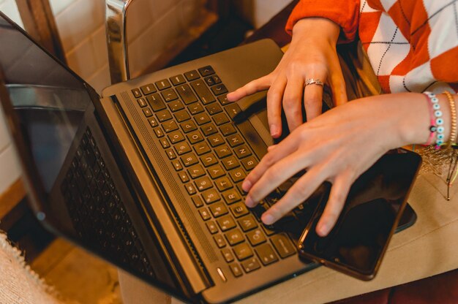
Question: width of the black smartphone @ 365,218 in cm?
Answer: 8.2

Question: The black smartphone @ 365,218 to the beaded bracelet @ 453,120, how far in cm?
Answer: 15.3

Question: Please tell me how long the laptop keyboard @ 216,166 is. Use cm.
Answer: 24.6

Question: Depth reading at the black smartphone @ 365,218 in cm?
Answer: 79.4

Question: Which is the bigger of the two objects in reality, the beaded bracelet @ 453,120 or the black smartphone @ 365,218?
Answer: black smartphone

